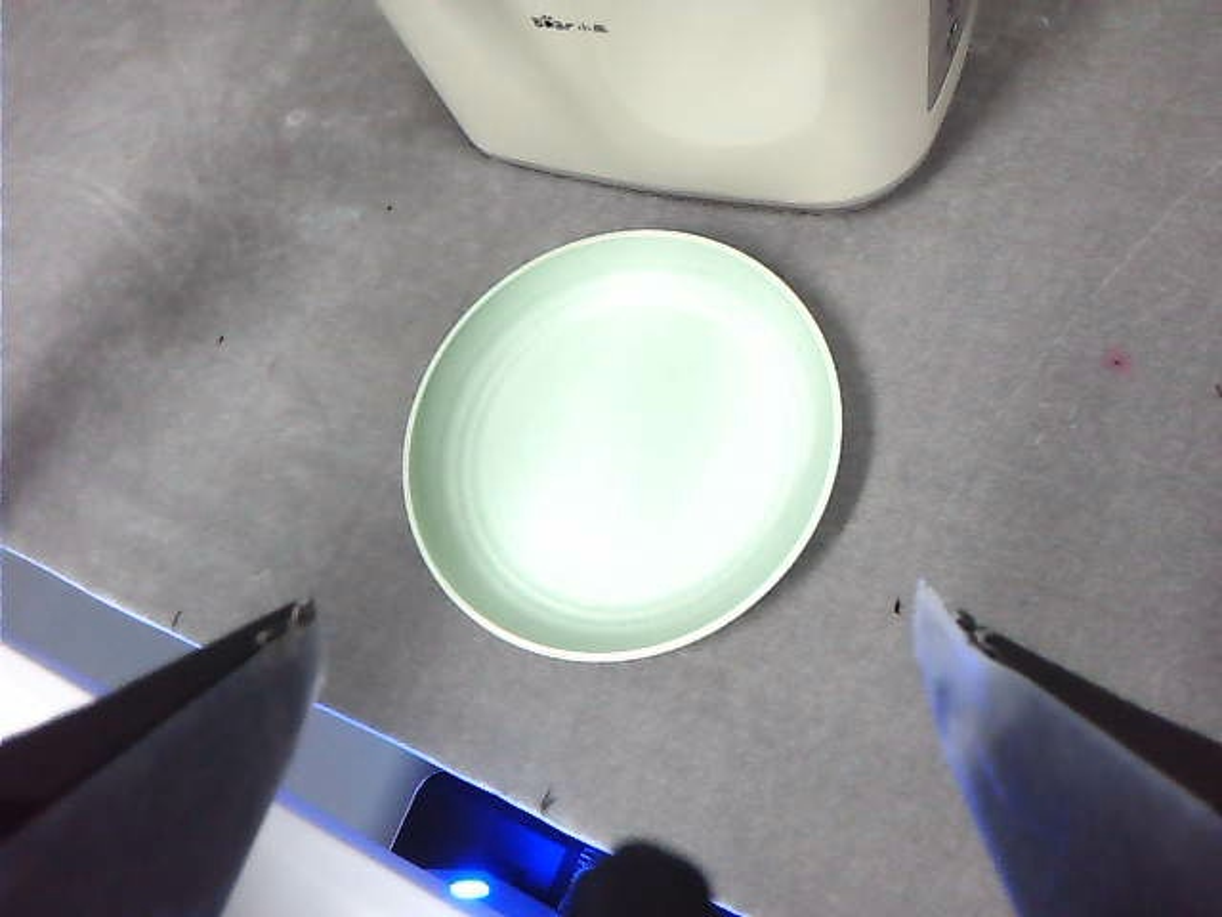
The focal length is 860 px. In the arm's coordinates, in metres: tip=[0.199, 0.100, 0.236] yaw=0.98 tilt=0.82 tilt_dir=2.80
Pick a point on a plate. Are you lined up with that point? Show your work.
Plate: at (621, 449)
Going straight down, the gripper lands at: (772, 751)
Gap right in the picture ~ -0.059 m
Gap up in the picture ~ 0.130 m
Picture right, in the arm's axes = (cos(yaw), sin(yaw)) = (cos(0.98), sin(0.98)) = (0.557, 0.830)
Picture up, in the arm's axes = (-sin(yaw), cos(yaw)) = (-0.830, 0.557)
Move = gap right * picture right + gap up * picture up = -0.059 * (0.557, 0.830) + 0.130 * (-0.830, 0.557) = (-0.141, 0.023) m
New position = tip + move = (0.199, 0.100) + (-0.141, 0.023) = (0.058, 0.123) m
Distance to move = sqrt((-0.141)**2 + 0.023**2) = 0.143 m
Lined up (within 0.02 m)? 0.143 >= 0.02, so no
